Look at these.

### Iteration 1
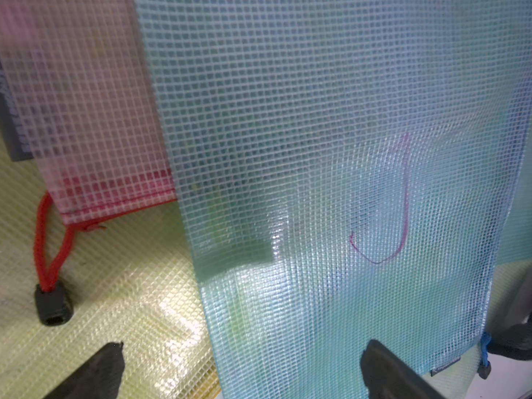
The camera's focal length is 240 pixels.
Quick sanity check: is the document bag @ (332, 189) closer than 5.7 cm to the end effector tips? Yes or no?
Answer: no
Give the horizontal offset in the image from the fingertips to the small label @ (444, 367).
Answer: It comes to 18.0 cm to the right.

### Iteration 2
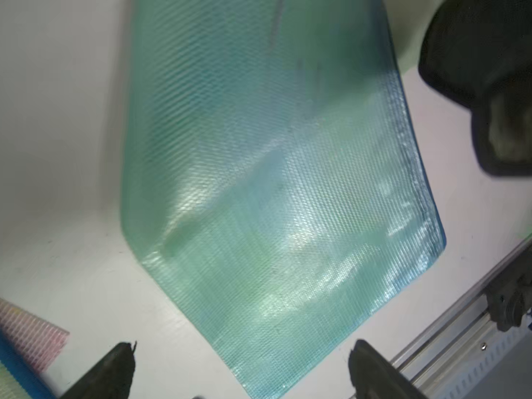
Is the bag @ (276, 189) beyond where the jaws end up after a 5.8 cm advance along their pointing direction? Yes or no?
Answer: yes
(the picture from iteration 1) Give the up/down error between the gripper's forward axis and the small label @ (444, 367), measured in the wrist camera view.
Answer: Nudge it 12.4 cm down.
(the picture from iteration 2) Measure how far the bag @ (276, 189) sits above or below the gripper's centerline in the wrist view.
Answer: That's 2.0 cm up, gripper frame.
